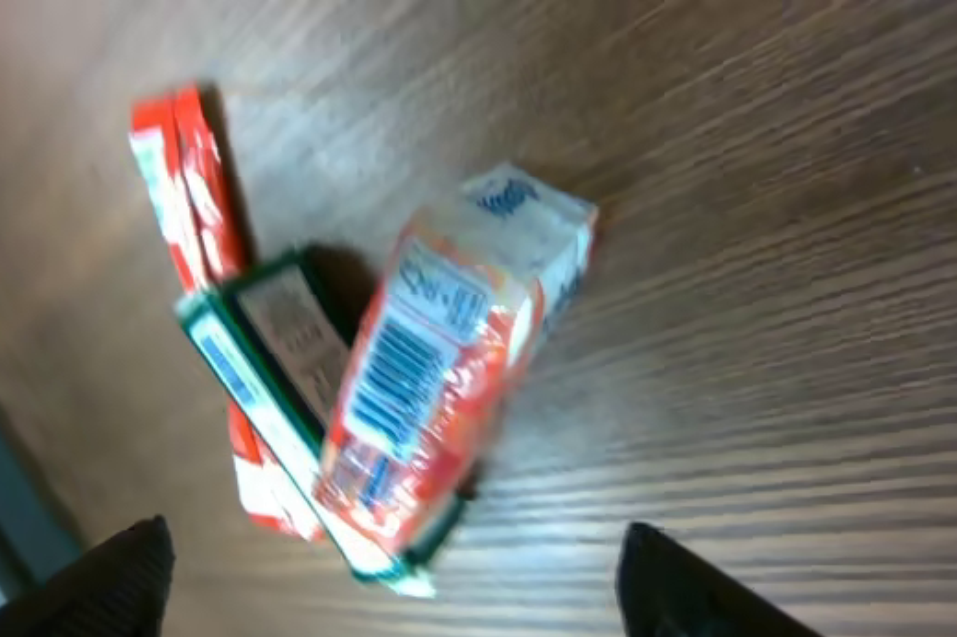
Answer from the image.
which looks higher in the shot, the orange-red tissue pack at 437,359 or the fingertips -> The orange-red tissue pack at 437,359.
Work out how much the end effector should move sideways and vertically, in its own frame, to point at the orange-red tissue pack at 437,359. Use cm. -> Right 0.8 centimetres; up 2.3 centimetres.
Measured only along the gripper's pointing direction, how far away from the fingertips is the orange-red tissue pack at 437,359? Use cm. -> 2.1 centimetres.
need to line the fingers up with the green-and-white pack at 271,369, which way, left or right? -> Left.
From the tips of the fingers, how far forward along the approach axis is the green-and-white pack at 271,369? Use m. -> 0.066 metres.
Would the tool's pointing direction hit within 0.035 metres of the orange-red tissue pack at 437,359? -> Yep.
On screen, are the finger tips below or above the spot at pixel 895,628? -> Above.
